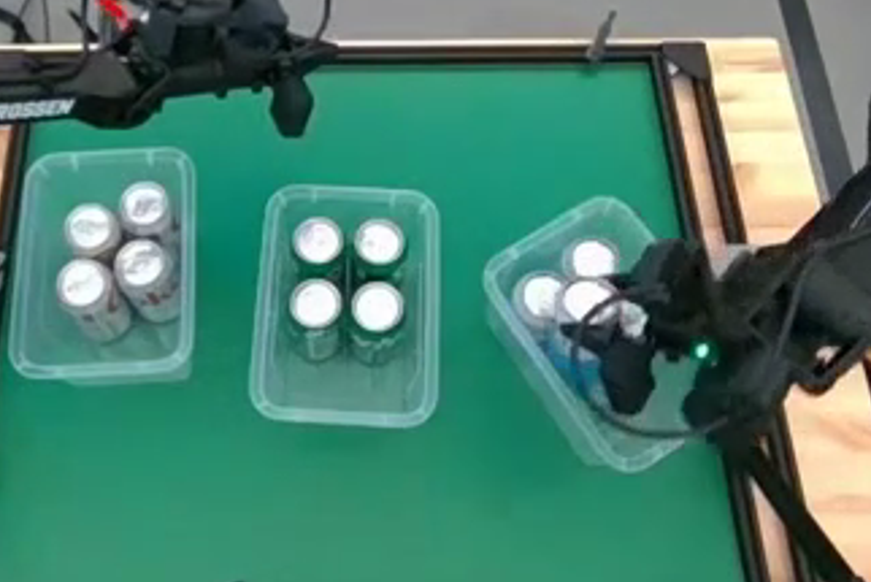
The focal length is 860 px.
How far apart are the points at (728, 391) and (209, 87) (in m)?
0.56
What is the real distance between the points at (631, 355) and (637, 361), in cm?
0.6
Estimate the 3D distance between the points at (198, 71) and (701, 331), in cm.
53.0
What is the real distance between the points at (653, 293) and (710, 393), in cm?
9.2
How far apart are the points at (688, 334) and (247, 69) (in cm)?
49.4
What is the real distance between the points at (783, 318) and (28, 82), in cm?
67.0
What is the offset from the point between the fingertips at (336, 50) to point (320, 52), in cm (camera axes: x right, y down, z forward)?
-1.8, 0.7, -2.4
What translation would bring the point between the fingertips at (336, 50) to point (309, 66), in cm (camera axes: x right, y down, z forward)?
-3.0, 2.1, -1.9
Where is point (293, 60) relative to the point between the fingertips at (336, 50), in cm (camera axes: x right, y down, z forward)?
-4.6, 2.0, -5.8
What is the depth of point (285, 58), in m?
0.92
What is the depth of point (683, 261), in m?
0.73
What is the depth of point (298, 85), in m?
0.88
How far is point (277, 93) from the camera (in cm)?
89.3
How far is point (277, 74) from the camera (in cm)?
92.1
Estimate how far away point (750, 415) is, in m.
0.64
